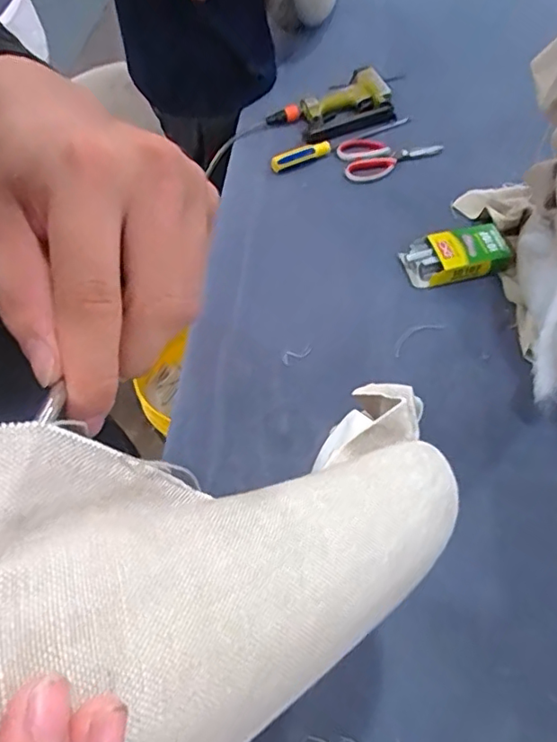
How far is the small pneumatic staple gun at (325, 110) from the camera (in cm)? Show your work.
Edge pixels: (268, 125), (378, 71)
Real span ≈ 23.1 cm
Span in the image = √((378 - 268)² + (125 - 71)²) = 123 px
Focal length ≈ 570 px
Distance from the camera = focal length × real span / span in the image = 570 × 23.1 / 123 = 107.0 cm
